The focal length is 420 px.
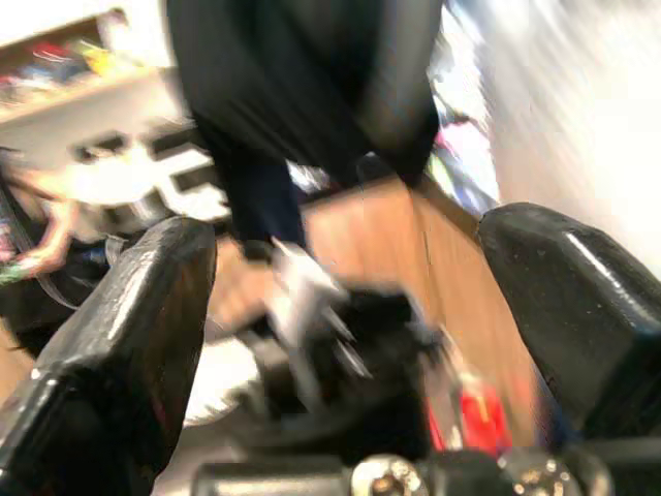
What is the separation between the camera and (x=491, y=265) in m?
0.098

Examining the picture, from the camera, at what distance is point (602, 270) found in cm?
6.5

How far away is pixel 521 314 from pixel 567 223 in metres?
0.022

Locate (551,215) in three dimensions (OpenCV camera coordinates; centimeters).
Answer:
(4.4, -0.6, 8.3)

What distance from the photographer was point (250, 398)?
28.4 cm

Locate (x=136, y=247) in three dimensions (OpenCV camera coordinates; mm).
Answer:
(-35, 1, 76)

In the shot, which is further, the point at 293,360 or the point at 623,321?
the point at 293,360

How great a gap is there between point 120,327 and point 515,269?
7.4 centimetres

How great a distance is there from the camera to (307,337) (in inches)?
10.70

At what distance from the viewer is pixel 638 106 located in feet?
0.669

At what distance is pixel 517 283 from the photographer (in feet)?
0.284

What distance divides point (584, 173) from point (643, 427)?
0.233 meters

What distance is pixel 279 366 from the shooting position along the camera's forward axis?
285 millimetres

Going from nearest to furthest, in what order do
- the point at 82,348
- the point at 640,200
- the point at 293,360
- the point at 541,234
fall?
the point at 82,348 < the point at 541,234 < the point at 640,200 < the point at 293,360

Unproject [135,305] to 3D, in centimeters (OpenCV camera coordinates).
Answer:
(-2.9, 0.9, 6.1)

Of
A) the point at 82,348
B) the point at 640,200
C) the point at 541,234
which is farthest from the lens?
the point at 640,200

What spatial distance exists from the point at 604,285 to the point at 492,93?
1.079 feet

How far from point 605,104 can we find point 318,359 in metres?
0.227

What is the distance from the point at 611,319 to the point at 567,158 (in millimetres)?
247

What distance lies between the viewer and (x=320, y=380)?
0.284 metres

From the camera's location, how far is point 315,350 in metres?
0.279

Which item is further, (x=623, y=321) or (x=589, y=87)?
(x=589, y=87)

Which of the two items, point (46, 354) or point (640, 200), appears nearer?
point (46, 354)
